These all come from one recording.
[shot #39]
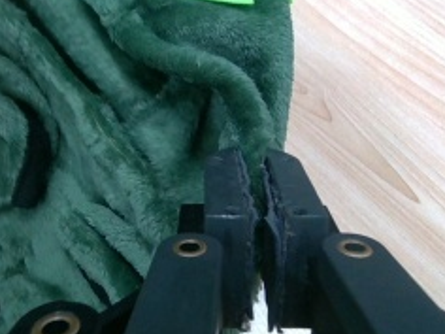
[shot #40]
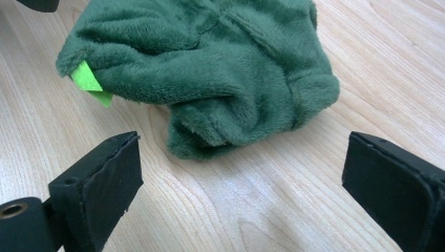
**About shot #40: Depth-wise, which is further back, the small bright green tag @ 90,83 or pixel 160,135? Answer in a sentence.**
Depth comparison of the small bright green tag @ 90,83 and pixel 160,135: the farther is pixel 160,135.

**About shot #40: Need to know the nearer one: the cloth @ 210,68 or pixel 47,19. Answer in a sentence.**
Between the cloth @ 210,68 and pixel 47,19, the lens is nearest to the cloth @ 210,68.

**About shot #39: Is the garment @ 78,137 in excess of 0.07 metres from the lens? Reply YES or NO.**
YES

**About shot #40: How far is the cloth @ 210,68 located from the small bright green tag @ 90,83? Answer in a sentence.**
A straight line from the cloth @ 210,68 to the small bright green tag @ 90,83 would be 0.060 metres long.

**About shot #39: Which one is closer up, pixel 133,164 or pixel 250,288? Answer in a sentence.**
Of the two, pixel 133,164 and pixel 250,288, the one nearest the camera is pixel 250,288.

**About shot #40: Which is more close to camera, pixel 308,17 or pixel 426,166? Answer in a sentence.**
Weighing pixel 308,17 against pixel 426,166 for camera distance, the nearer is pixel 426,166.

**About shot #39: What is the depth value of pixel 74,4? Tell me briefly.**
Measured from the camera, pixel 74,4 is 0.119 metres away.

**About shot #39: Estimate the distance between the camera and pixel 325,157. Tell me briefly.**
From the lens, pixel 325,157 is about 0.253 metres away.

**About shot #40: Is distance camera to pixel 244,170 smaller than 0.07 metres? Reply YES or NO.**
NO

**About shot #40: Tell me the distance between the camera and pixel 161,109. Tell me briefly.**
The distance from the camera to pixel 161,109 is 0.163 metres.

